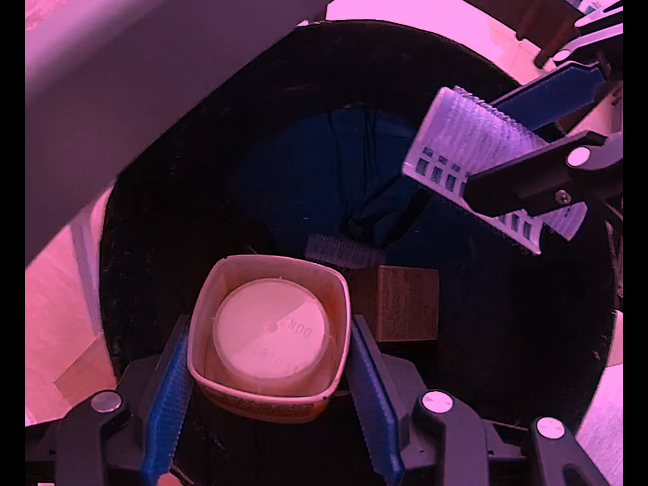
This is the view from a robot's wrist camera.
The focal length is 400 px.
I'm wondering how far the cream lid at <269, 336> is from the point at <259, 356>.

0.006 m

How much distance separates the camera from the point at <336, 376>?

0.092 m

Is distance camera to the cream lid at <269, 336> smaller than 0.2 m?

yes

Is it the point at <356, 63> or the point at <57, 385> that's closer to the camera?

the point at <356, 63>

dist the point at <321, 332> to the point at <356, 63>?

0.121 m

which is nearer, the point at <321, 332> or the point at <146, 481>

the point at <146, 481>

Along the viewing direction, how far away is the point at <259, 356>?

0.094 m

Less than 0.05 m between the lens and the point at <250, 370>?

no

